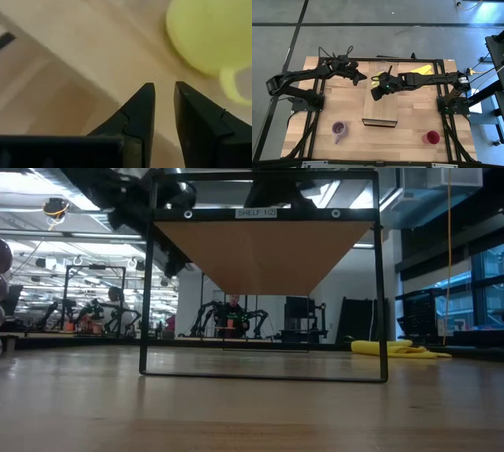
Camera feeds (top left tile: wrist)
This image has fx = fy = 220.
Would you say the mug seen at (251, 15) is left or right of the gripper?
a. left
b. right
b
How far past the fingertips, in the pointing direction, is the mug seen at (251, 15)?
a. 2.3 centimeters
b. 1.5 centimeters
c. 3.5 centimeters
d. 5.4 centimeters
c
